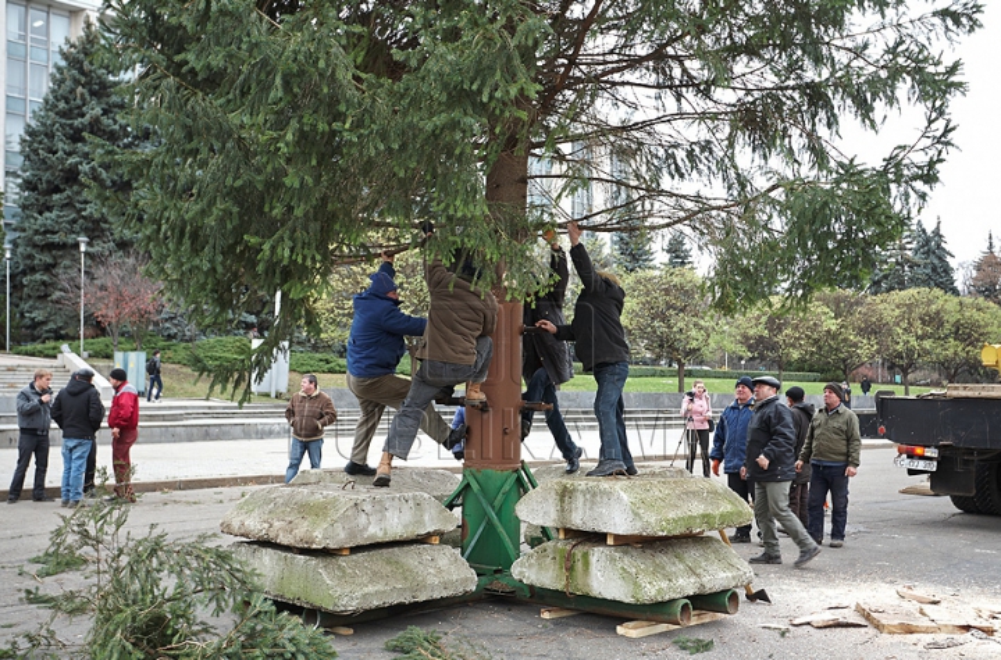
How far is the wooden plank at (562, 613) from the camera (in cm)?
670.3
